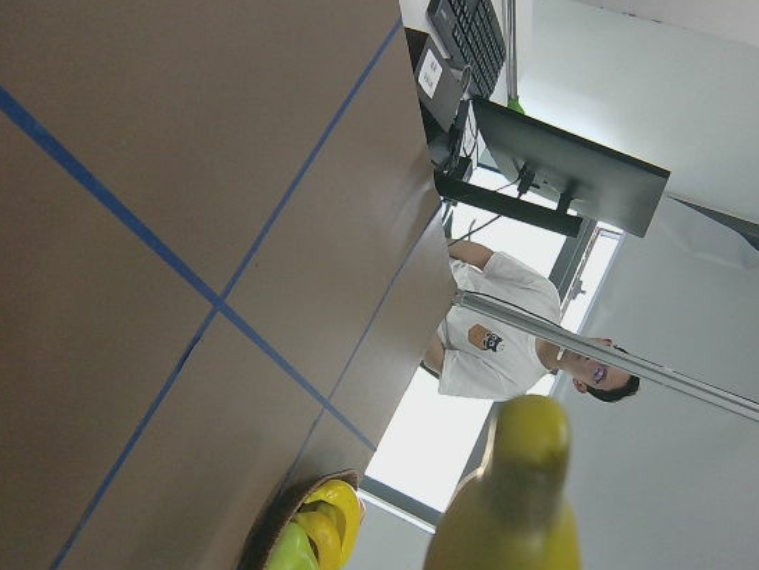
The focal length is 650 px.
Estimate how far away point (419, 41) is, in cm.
94.2
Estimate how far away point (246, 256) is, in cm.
64.5
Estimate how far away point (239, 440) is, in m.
0.78
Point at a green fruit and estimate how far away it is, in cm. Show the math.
Position in the image: (292, 558)
Edge pixels: (274, 546), (317, 560)
Size in the image = sqrt((317 - 274)**2 + (560 - 546)**2) = 45 px
True size ~ 6.9 cm
Distance from the camera = focal length * true size / size in the image = 650 * 6.9 / 45 = 99.7 cm
